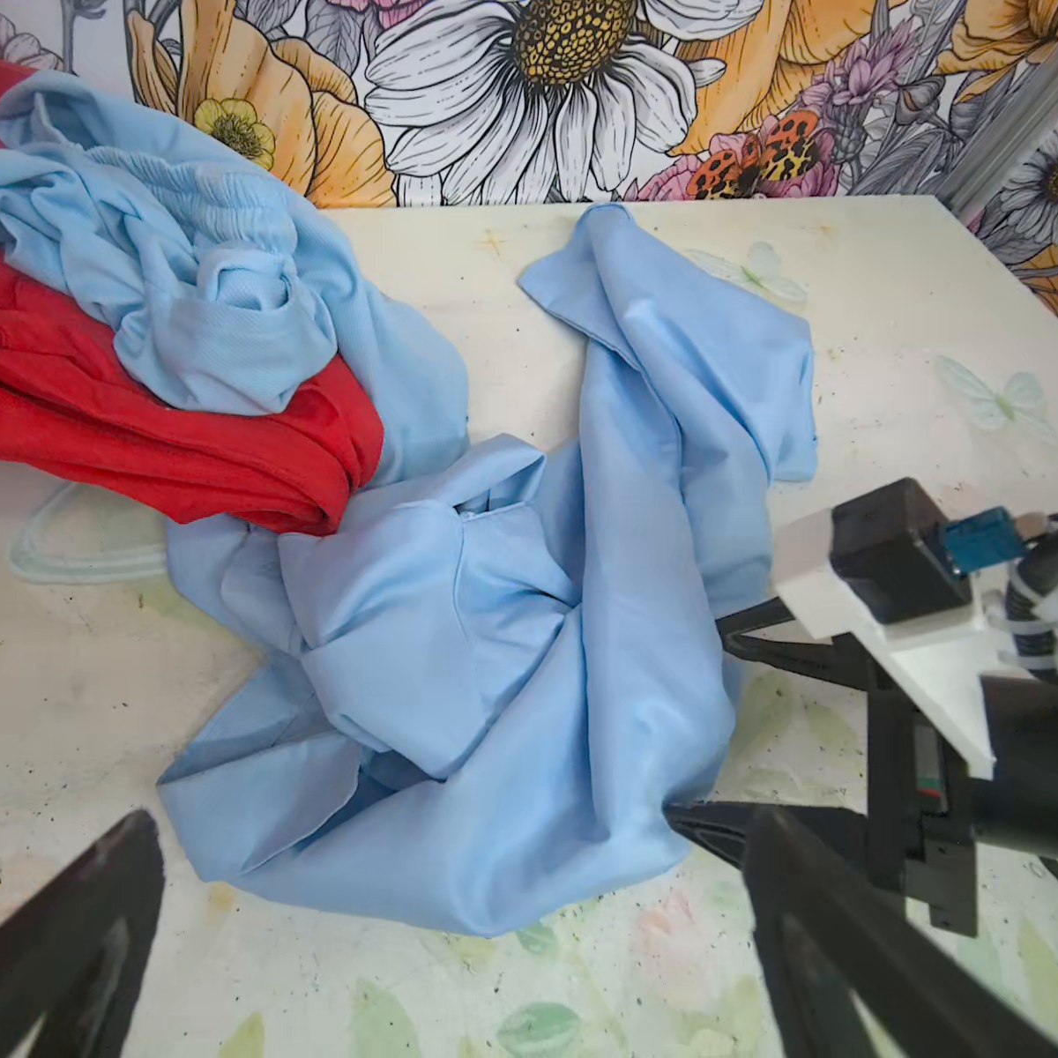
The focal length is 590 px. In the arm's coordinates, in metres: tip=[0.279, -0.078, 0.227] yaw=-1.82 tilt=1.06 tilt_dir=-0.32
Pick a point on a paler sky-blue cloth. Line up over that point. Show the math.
Paler sky-blue cloth: at (128, 211)
Where the gripper would land: (399, 904)
Offset right in the picture ≈ -0.144 m
Offset up in the picture ≈ 0.258 m
Picture right, in the arm's axes = (cos(yaw), sin(yaw)) = (cos(-1.82), sin(-1.82)) = (-0.247, -0.969)
Picture up, in the arm's axes = (-sin(yaw), cos(yaw)) = (0.969, -0.247)
Move = offset right × picture right + offset up × picture up = -0.144 × (-0.247, -0.969) + 0.258 × (0.969, -0.247) = (0.286, 0.076) m
Goal = tip + move = (0.279, -0.078) + (0.286, 0.076) = (0.565, -0.002) m
Length of the move = √(0.286² + 0.076²) = 0.296 m
Lined up before moving (within 0.02 m)? 0.296 ≥ 0.02, so no
